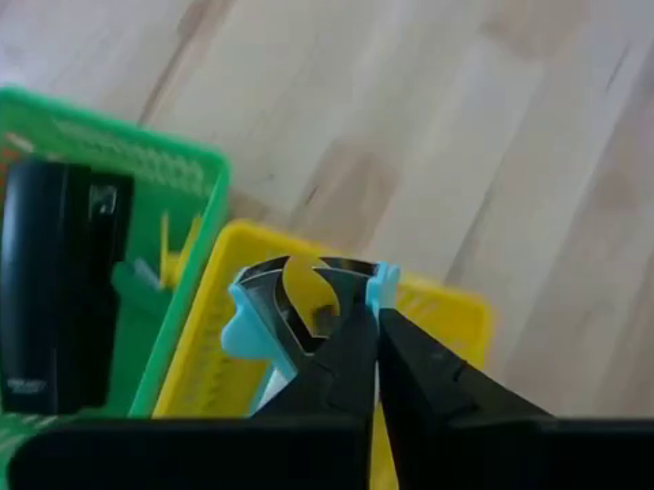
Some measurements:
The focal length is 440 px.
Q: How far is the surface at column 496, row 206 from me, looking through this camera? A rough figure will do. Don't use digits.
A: Twenty-six centimetres.
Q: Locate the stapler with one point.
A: column 56, row 286
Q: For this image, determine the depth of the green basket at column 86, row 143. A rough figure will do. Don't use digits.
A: Twenty-two centimetres.
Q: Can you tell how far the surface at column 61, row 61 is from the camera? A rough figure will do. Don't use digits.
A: Twenty-seven centimetres.
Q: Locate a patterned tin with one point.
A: Not in view.
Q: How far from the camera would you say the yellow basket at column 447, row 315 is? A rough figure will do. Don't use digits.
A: Twenty centimetres.
